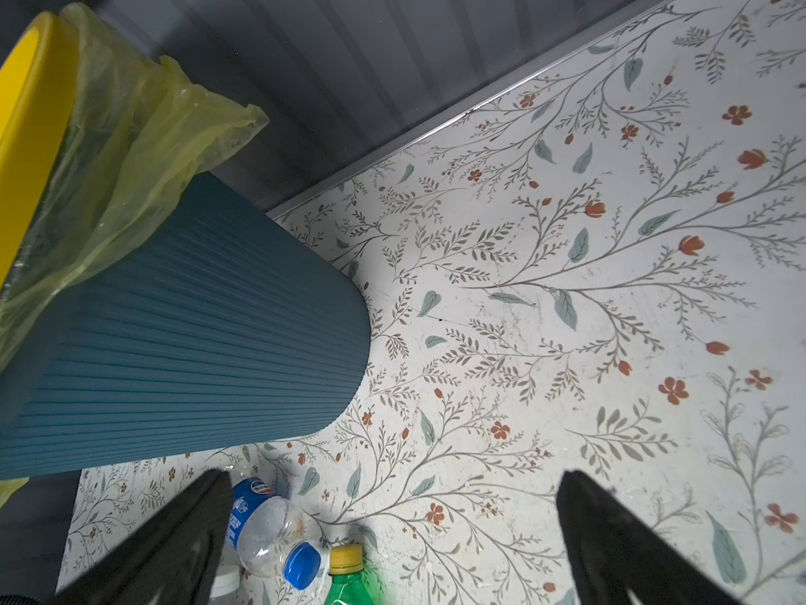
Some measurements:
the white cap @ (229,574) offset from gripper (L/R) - left: 18.7 centimetres
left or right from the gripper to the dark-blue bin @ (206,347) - left
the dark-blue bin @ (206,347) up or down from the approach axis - down
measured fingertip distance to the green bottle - 27.1 centimetres
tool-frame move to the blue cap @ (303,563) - left: 8.0 centimetres, down: 25.0 centimetres and forward: 11.0 centimetres
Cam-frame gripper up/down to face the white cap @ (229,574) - down
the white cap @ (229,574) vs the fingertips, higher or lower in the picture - lower
